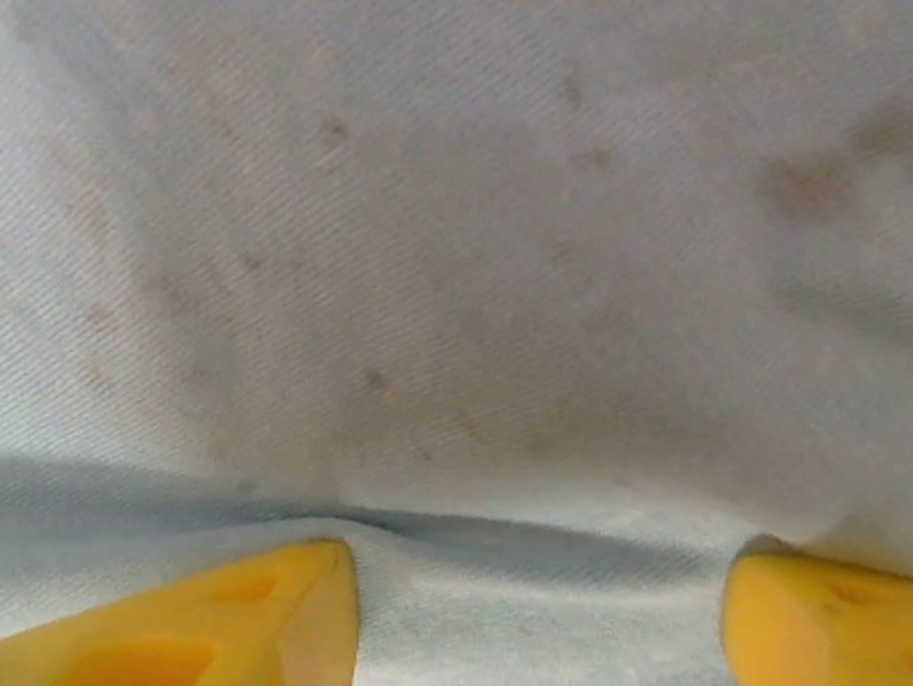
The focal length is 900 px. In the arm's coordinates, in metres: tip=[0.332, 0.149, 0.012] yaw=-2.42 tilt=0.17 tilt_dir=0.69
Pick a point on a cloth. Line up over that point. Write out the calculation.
Cloth: at (559, 148)
Going straight down, the gripper lands at: (555, 581)
Error right in the picture ≈ 0.001 m
Error up in the picture ≈ 0.048 m
Picture right, in the arm's axes = (cos(yaw), sin(yaw)) = (cos(-2.42), sin(-2.42)) = (-0.751, -0.661)
Picture up, in the arm's axes = (-sin(yaw), cos(yaw)) = (0.661, -0.751)
Move = error right × picture right + error up × picture up = 0.001 × (-0.751, -0.661) + 0.048 × (0.661, -0.751) = (0.031, -0.037) m
Target = tip + move = (0.332, 0.149) + (0.031, -0.037) = (0.363, 0.112) m
Distance to move = √(0.031² + (-0.037)²) = 0.048 m
Lined up before moving (within 0.02 m)? 0.048 ≥ 0.02, so no
